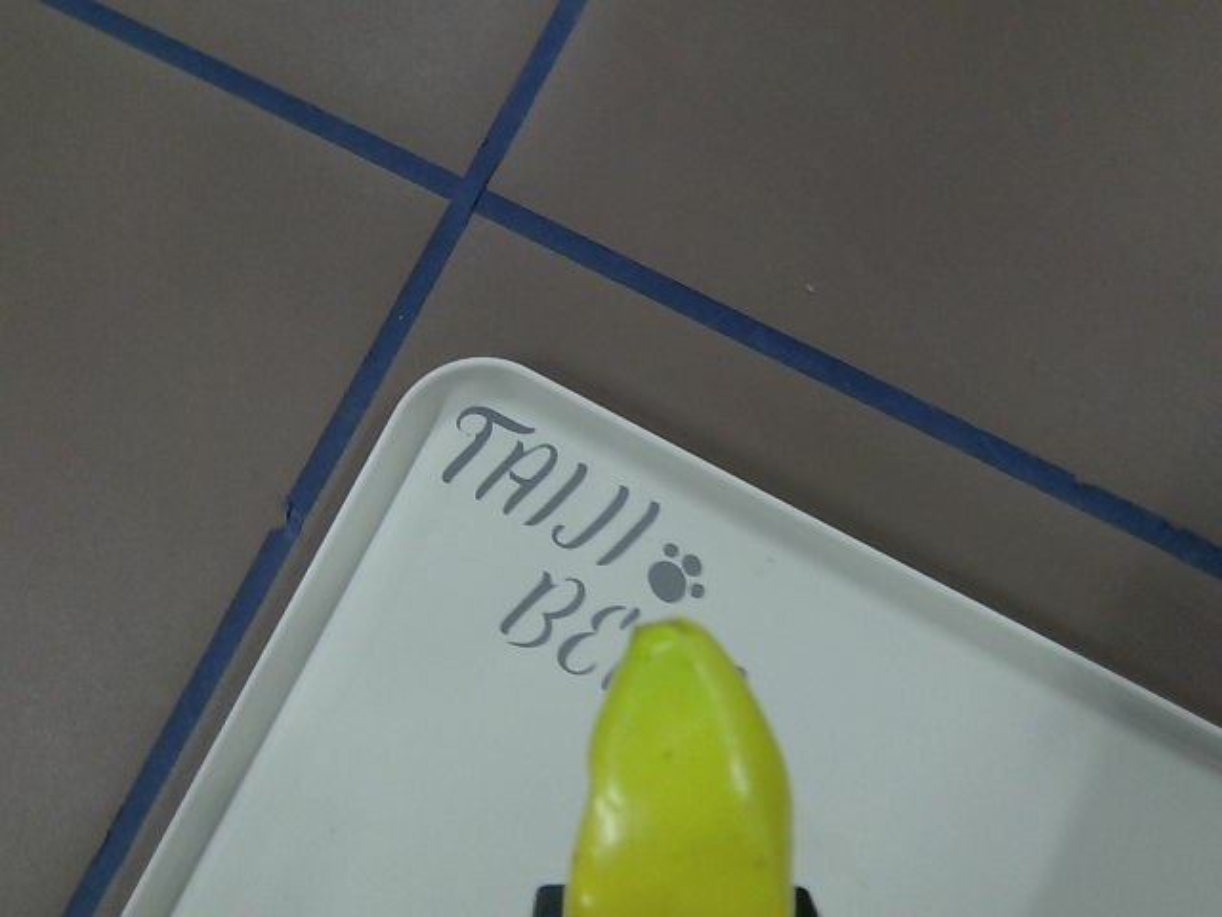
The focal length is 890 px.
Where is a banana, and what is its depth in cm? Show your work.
Location: (684, 835)
Endpoints: (589, 767), (783, 767)
Apparent span = 783 - 589 = 194 px
Real span ≈ 3.3 cm
Distance from the camera = focal length · real span / apparent span = 890 · 3.3 / 194 = 15.1 cm
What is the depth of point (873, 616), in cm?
29.5
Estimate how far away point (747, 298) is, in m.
0.315
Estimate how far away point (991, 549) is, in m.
0.297
